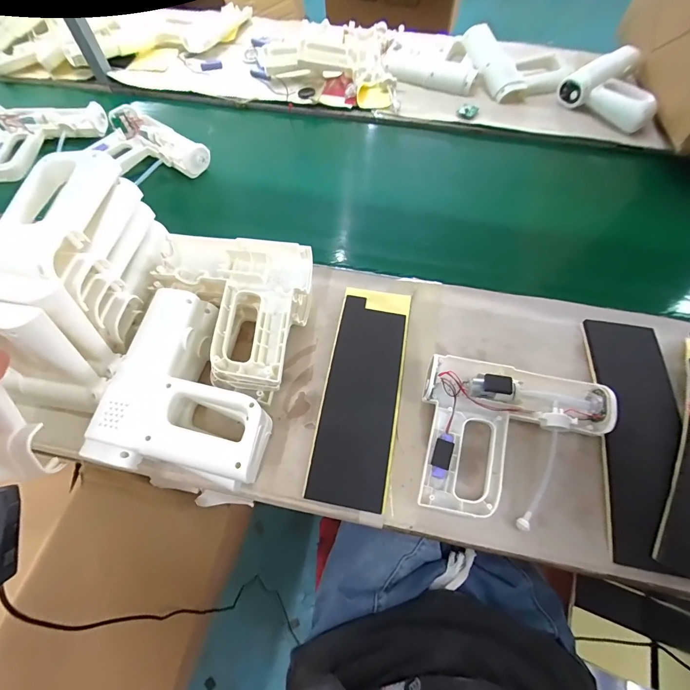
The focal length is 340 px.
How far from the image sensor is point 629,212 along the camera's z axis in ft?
2.270

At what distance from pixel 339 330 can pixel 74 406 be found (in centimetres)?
33.5

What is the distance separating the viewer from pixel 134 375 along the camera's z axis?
0.382m

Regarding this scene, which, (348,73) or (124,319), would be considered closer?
(124,319)

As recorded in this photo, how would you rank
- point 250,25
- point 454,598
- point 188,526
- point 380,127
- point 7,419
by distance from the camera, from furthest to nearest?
point 250,25
point 380,127
point 188,526
point 454,598
point 7,419

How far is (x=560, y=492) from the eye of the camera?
1.303ft

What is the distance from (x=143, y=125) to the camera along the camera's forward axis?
0.665 meters

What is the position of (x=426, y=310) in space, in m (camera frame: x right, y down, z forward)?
(0.120, -0.051, 0.504)

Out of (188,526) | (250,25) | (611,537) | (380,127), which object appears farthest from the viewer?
(250,25)

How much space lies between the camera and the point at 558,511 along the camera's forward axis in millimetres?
392

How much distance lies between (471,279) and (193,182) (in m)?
0.811

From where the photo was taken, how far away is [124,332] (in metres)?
0.442

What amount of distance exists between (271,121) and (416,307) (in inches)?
22.17

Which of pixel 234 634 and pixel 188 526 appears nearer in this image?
pixel 188 526

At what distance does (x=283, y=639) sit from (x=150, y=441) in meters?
0.899

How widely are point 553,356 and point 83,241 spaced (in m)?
0.603

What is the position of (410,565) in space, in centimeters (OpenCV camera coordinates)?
(8.7, 29.3, 45.4)

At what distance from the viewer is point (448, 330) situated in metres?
0.493

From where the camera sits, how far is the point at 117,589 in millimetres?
408

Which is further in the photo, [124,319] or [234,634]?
[234,634]

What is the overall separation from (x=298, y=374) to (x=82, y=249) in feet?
0.931

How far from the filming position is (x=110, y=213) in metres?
0.408

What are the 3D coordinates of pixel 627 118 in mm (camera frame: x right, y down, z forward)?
(539, -432, 650)
